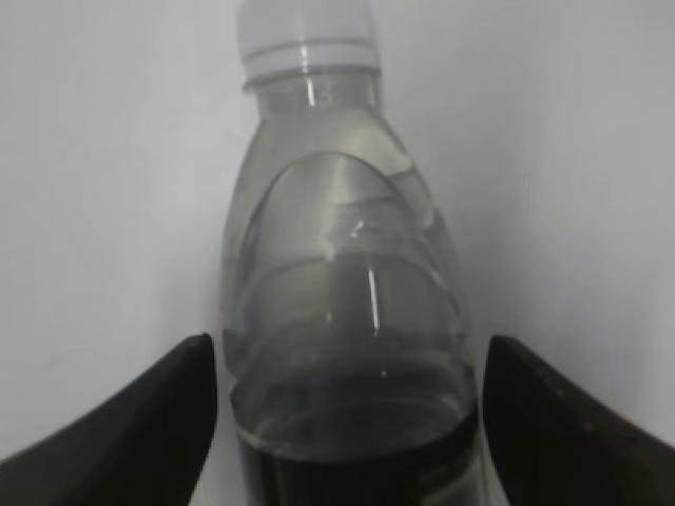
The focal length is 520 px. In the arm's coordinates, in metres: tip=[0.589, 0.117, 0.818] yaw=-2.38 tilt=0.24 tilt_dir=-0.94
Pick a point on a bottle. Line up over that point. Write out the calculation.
Bottle: pixel (345, 326)
Spot straight below the gripper: (344, 342)
Gap right in the picture ≈ 0.001 m
Gap up in the picture ≈ 0.004 m
Picture right, in the arm's axes = (cos(yaw), sin(yaw)) = (cos(-2.38), sin(-2.38)) = (-0.724, -0.690)
Picture up, in the arm's axes = (-sin(yaw), cos(yaw)) = (0.690, -0.724)
Move = gap right × picture right + gap up × picture up = 0.001 × (-0.724, -0.690) + 0.004 × (0.690, -0.724) = (0.002, -0.004) m
New position = tip + move = (0.589, 0.117) + (0.002, -0.004) = (0.591, 0.113) m
Length of the move = √(0.002² + (-0.004)²) = 0.004 m
Lined up before the move (within 0.02 m)? 0.004 < 0.02, so yes
